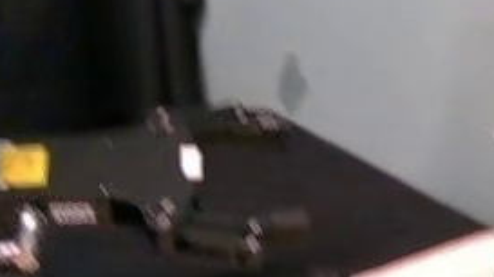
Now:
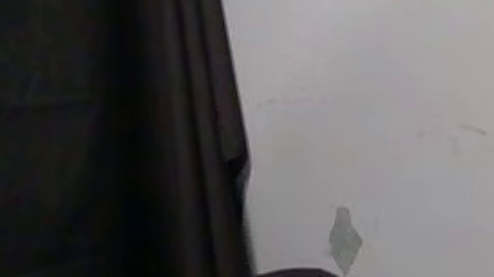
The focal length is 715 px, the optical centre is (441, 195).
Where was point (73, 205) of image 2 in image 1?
[37, 36]
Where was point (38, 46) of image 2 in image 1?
out of view
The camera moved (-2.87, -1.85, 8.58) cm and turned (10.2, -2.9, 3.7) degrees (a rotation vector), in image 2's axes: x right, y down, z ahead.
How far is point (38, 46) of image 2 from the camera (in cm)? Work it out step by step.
Match in image 1: out of view, so can't triangulate
Estimated depth: about 78.9 cm
